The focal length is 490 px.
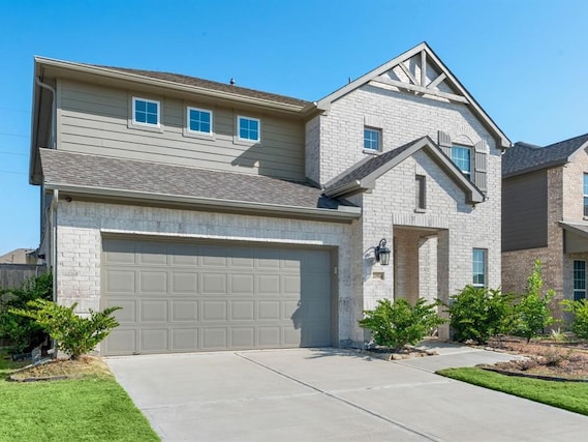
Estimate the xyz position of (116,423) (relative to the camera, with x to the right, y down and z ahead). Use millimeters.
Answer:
(-1961, 2235, 5384)

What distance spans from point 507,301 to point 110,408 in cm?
1011

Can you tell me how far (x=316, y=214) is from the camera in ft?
38.2

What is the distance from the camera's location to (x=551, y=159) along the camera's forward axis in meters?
18.3

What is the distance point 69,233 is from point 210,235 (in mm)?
2800

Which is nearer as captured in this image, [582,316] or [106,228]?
[106,228]

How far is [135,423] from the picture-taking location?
5.43m

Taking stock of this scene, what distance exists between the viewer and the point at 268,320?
11270mm

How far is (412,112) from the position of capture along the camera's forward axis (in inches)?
586

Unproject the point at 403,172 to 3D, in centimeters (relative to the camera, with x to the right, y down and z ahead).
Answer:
(282, -125, 1258)

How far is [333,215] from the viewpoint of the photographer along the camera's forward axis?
11.8 meters

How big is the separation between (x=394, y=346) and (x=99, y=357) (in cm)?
611

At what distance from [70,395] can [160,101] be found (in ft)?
26.4

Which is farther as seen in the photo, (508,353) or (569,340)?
(569,340)

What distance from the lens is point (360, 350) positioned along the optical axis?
451 inches

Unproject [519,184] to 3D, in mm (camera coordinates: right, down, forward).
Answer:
(8951, -1437, 19469)

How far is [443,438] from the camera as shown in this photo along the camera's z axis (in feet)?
17.7

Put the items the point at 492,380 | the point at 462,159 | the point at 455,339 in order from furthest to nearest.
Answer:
the point at 462,159, the point at 455,339, the point at 492,380

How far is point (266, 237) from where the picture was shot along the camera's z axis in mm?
11239

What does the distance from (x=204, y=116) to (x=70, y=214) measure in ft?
15.9

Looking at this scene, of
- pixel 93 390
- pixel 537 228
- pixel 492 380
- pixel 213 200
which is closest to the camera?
pixel 93 390

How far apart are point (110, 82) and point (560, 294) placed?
643 inches

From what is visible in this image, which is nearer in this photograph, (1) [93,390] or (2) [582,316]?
(1) [93,390]
